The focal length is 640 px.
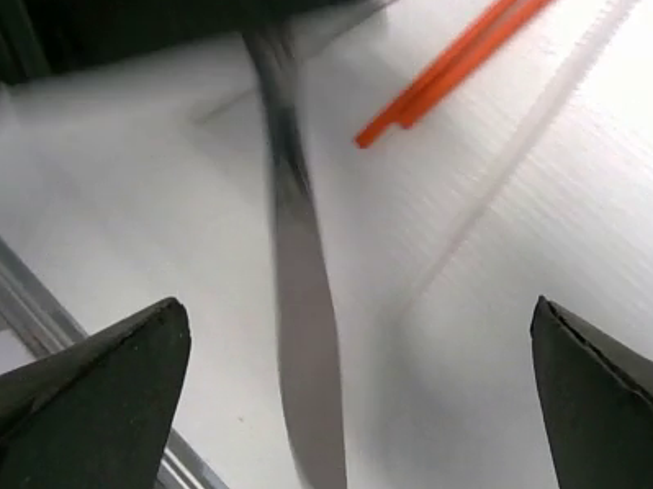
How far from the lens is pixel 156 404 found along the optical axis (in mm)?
132

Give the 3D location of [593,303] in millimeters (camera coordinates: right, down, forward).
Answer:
(111, 25, 258)

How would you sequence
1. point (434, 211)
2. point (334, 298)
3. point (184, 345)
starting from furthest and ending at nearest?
point (334, 298) → point (434, 211) → point (184, 345)

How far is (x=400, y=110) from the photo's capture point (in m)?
0.281

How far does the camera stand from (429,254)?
286 millimetres

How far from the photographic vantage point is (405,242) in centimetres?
29.0

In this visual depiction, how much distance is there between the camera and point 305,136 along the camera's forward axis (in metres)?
0.305

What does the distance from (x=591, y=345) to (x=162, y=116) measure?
27.7 centimetres

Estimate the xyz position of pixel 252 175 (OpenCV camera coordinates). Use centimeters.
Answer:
(-3.5, -3.4, 31.9)

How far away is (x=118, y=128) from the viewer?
35.1 centimetres

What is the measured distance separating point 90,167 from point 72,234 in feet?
0.132

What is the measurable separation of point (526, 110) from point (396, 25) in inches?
2.71

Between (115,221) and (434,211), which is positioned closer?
(434,211)

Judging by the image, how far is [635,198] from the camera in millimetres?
247

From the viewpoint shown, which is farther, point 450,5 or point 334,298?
point 334,298

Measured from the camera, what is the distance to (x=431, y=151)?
0.919 ft

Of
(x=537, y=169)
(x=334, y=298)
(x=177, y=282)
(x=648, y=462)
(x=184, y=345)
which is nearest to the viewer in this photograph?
(x=648, y=462)

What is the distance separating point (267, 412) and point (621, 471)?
0.844ft

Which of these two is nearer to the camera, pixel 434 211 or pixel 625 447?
pixel 625 447

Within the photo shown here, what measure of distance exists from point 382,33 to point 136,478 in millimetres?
220

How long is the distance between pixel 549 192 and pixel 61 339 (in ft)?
0.936

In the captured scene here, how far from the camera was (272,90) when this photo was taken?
31.0 cm

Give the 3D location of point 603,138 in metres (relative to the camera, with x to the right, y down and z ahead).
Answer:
(0.112, -0.043, 0.250)
